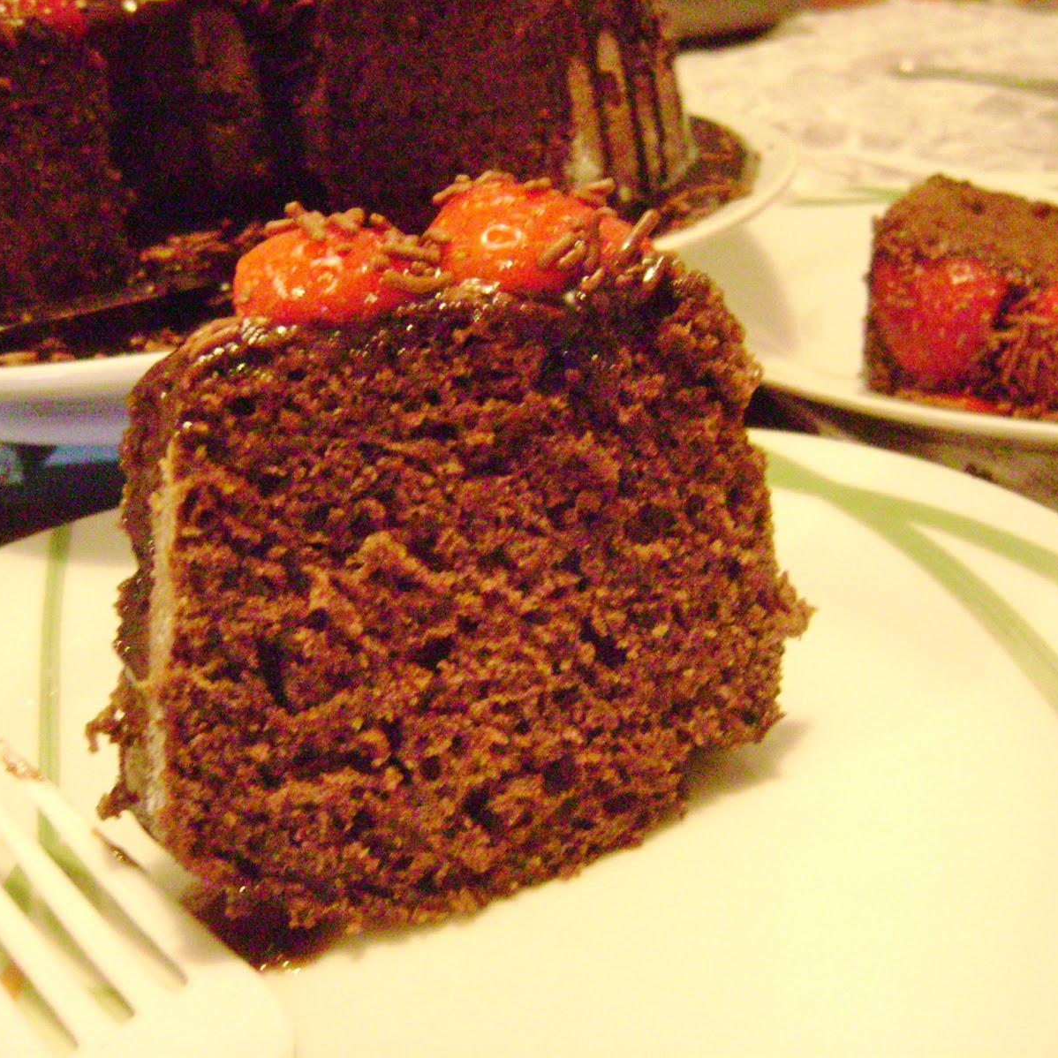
### From this vantage point, how far off is the spot at pixel (286, 282)?
1. 120 millimeters
2. 189 millimeters
2. 189 millimeters

### Figure out whether the spot at pixel (74, 551) or the spot at pixel (540, 393) is nearer the camera.
1. the spot at pixel (540, 393)
2. the spot at pixel (74, 551)
1. the spot at pixel (540, 393)

### Identify the one closer to the camera: the spot at pixel (808, 503) or the fork tine located at (65, 900).
1. the fork tine located at (65, 900)
2. the spot at pixel (808, 503)
1. the fork tine located at (65, 900)

### Estimate the distance between the camera and the red strawberry located at (522, 235).
1. 648 millimeters
2. 291 millimeters
3. 434 millimeters
4. 195 millimeters
4. 195 millimeters

### Report the point-to-point distance between the spot at pixel (808, 503) and the fork tine located at (65, 900).
1. 283 millimeters
2. 131 millimeters
2. 131 millimeters

